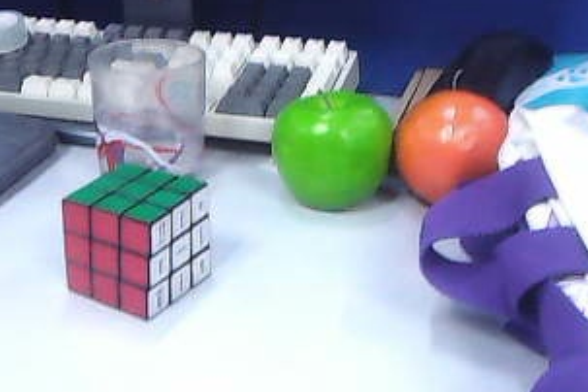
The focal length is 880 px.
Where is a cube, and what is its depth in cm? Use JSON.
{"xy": [136, 226], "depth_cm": 43.7}
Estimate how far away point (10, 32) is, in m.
0.733
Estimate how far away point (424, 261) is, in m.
0.438
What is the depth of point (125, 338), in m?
0.439
